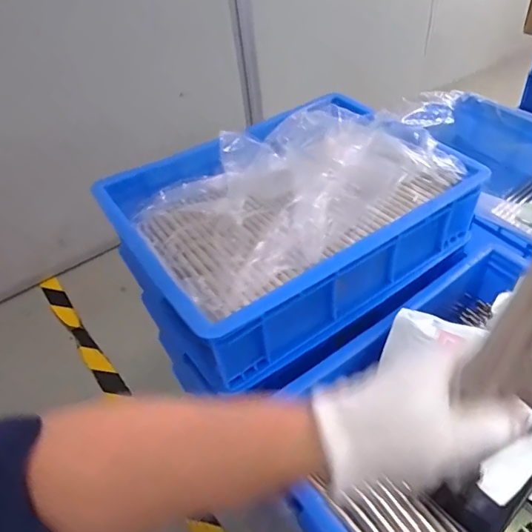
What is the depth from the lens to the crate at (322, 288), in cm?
58.4
